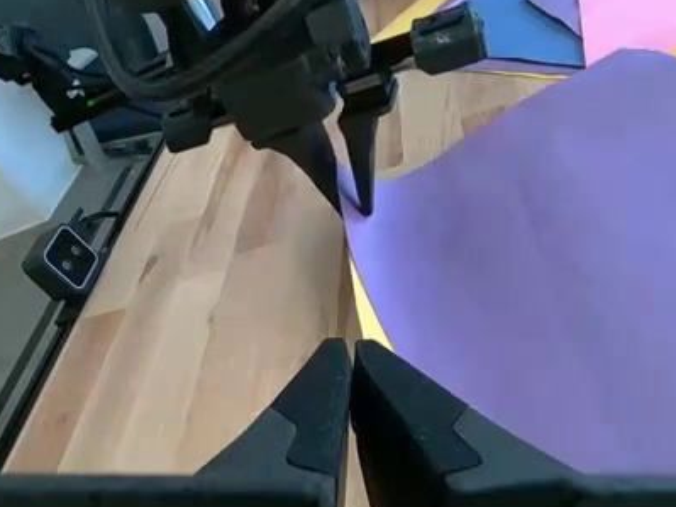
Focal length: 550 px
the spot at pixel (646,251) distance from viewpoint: 26.5 cm.
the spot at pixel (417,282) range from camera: 30.8 cm.
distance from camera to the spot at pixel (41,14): 189.3 cm.
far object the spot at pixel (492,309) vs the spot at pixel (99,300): The spot at pixel (99,300).
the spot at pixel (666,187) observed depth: 28.5 cm.
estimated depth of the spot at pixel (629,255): 26.7 cm.
